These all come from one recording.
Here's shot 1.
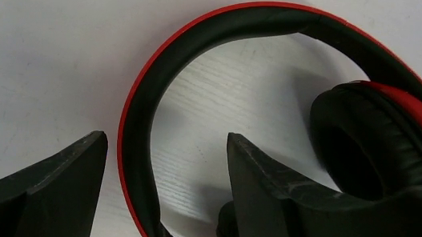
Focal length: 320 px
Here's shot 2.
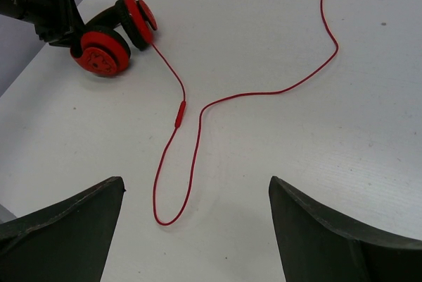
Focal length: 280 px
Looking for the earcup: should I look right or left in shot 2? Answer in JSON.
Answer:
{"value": "left"}
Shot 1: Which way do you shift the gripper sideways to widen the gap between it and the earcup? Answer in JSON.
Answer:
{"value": "left"}
